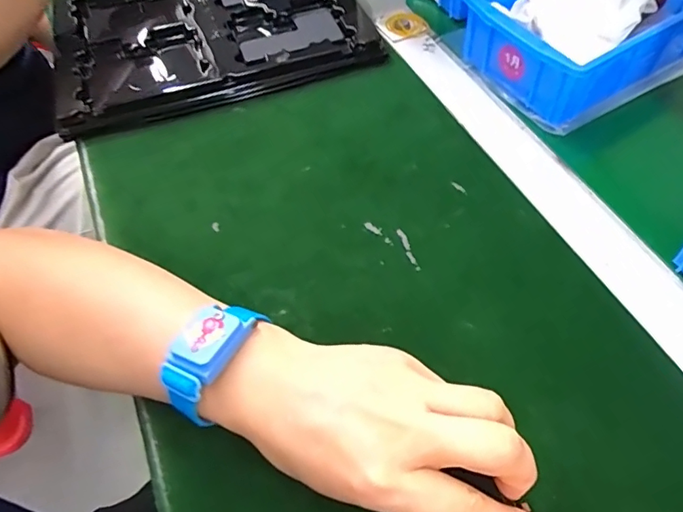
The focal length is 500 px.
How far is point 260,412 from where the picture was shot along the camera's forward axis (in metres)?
0.233

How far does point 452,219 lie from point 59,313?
257mm

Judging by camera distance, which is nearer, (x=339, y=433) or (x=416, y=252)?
(x=339, y=433)

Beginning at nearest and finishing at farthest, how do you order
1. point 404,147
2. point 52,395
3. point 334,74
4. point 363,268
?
point 363,268
point 404,147
point 334,74
point 52,395

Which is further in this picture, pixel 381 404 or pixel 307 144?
pixel 307 144

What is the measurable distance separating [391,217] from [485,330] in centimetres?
10.6

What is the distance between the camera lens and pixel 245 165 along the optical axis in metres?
0.412

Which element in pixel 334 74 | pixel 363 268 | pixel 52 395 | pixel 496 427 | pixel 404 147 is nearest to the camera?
pixel 496 427

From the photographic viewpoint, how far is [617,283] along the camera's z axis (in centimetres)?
32.7

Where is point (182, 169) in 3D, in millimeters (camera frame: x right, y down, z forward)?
(-128, -70, 415)

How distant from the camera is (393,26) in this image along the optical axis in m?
0.491

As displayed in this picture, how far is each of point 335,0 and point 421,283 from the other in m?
0.312

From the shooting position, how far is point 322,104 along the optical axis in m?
0.444

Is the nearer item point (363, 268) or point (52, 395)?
point (363, 268)

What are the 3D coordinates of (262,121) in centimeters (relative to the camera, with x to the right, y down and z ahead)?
(-6.8, -11.7, 44.1)

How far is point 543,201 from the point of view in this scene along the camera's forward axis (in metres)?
0.370

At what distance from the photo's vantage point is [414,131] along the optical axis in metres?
0.417

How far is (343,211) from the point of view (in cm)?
37.4

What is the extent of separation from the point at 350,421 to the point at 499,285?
0.551 feet

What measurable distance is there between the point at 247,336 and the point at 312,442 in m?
0.064

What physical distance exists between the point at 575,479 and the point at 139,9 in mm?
595

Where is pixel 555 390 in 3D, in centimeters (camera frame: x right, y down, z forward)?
(12.9, 8.1, 29.7)

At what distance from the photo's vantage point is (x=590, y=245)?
345 millimetres
